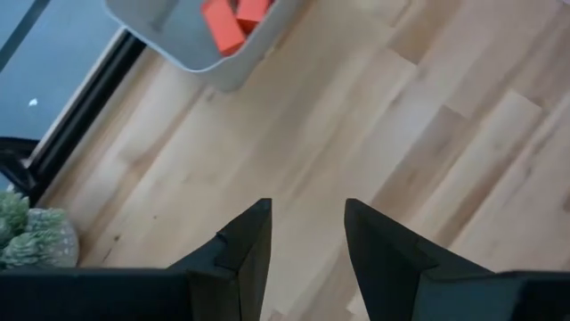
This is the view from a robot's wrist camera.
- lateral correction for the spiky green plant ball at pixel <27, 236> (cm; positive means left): +23.0
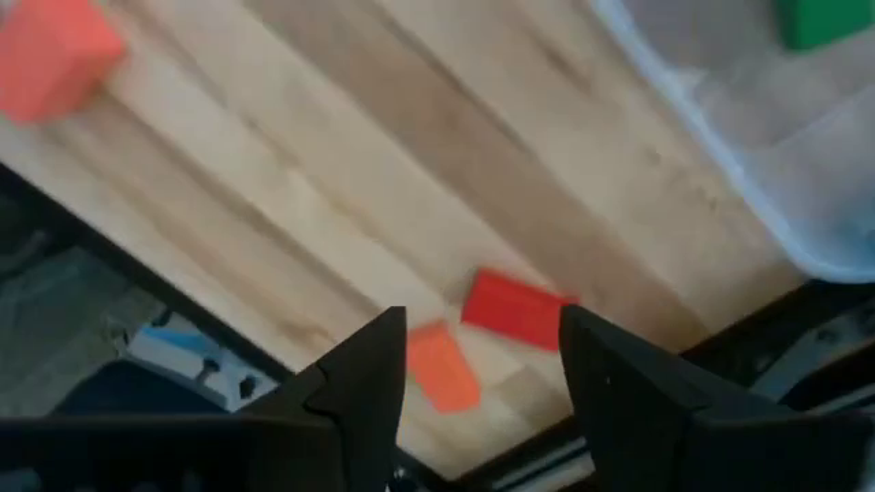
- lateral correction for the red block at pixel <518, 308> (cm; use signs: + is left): -3.1
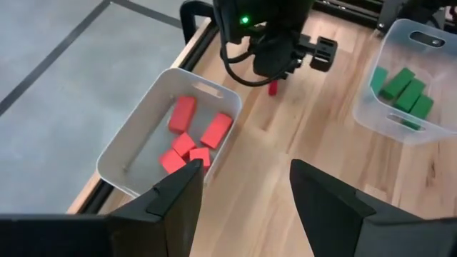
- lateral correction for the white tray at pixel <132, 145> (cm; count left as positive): +16.5
